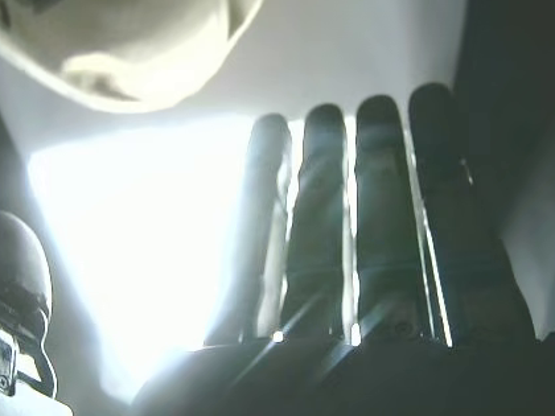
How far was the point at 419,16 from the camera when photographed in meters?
0.398

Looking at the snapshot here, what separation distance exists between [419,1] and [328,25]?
0.086m

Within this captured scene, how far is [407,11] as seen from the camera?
0.398 m

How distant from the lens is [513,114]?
413 millimetres

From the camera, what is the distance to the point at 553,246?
0.444 meters

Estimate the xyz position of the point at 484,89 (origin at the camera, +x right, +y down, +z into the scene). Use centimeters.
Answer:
(20.3, -11.7, 41.4)

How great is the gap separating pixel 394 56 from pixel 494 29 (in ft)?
0.299

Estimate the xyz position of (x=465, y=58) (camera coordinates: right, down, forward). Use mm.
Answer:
(182, -144, 407)

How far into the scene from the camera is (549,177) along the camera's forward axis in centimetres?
42.2

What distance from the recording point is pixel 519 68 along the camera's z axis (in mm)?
394

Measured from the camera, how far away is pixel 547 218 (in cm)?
43.7

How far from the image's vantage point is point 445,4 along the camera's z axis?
0.389 meters

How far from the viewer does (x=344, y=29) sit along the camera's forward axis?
0.415 metres

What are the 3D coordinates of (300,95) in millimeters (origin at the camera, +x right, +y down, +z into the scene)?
(25, -120, 453)

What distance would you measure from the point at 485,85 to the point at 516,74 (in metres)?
0.027
